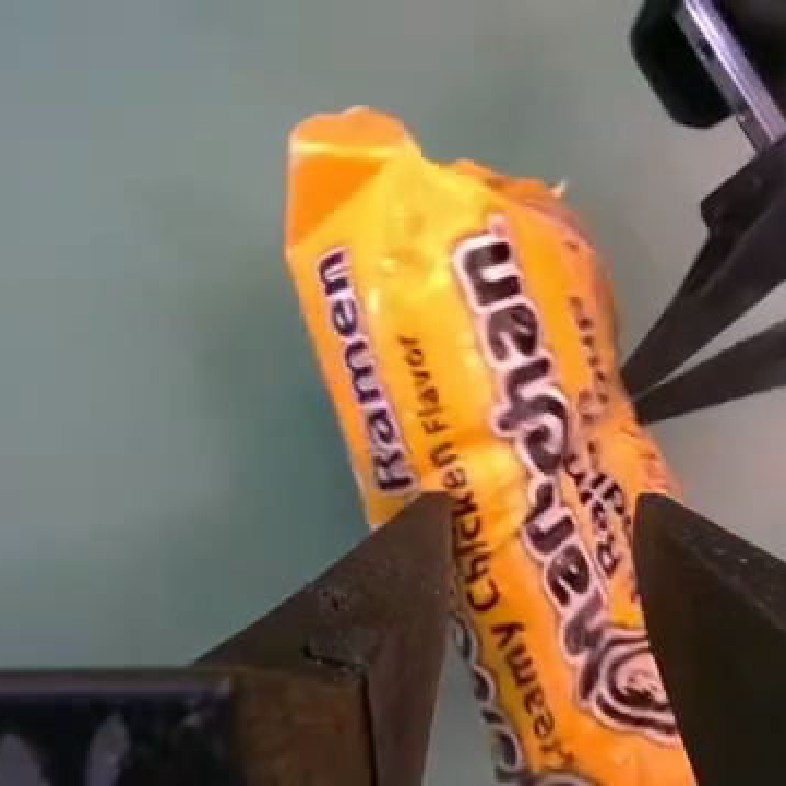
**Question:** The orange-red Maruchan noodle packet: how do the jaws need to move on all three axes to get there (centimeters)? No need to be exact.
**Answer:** Left 1 cm, then up 3 cm, then forward 1 cm.

